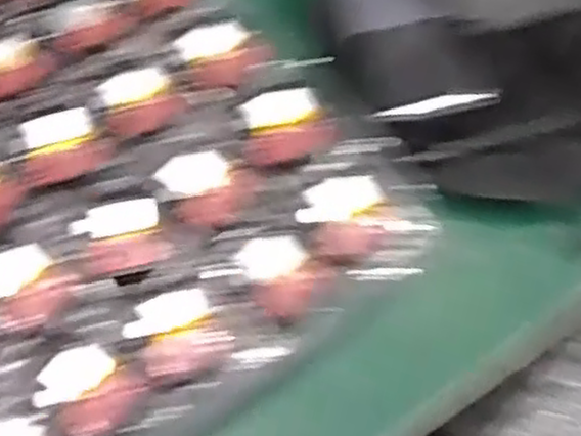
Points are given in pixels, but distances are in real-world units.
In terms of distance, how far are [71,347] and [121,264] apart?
45 mm

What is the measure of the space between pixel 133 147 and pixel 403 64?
0.520ft

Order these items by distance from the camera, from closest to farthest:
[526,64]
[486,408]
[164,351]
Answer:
[164,351] → [526,64] → [486,408]

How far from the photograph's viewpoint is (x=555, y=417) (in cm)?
106.4

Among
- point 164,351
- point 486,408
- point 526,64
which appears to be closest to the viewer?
point 164,351

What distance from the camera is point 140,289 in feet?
1.134

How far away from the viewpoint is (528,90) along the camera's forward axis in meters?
0.432

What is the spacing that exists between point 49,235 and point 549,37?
0.905 feet

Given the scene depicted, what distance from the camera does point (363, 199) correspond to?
1.240 feet

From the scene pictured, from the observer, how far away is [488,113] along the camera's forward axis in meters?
0.435

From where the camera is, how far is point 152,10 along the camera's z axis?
1.349ft

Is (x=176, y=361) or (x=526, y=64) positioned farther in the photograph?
(x=526, y=64)

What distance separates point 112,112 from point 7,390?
0.144 metres

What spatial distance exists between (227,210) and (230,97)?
62 mm

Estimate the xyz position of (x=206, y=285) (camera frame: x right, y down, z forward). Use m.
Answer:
(-0.041, 0.030, 0.351)

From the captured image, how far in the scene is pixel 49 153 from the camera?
0.362 meters

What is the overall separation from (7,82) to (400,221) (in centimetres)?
20.8

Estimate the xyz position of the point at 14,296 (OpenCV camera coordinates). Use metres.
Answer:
(-0.125, 0.035, 0.331)

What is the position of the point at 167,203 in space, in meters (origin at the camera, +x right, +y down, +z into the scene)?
(-0.061, -0.007, 0.364)

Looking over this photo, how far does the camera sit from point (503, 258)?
1.505ft

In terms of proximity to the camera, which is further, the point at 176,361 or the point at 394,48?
the point at 394,48

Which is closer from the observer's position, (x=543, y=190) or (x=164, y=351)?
(x=164, y=351)

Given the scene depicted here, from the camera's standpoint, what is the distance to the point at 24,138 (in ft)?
1.197
